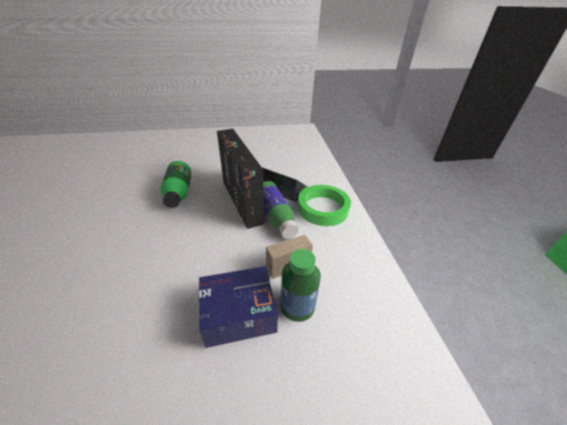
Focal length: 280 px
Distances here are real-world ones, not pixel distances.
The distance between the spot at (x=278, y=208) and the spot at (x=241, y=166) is 10 centimetres.
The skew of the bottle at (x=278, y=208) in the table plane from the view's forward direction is 23 degrees.
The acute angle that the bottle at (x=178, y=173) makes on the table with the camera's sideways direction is 83 degrees.
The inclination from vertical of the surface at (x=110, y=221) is 90 degrees.
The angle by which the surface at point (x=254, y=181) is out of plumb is 0 degrees.
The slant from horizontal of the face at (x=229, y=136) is 0 degrees.
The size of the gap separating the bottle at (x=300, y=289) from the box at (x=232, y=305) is 1 centimetre.
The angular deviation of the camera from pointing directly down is 50 degrees.
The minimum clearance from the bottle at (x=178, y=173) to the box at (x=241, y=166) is 6 centimetres.
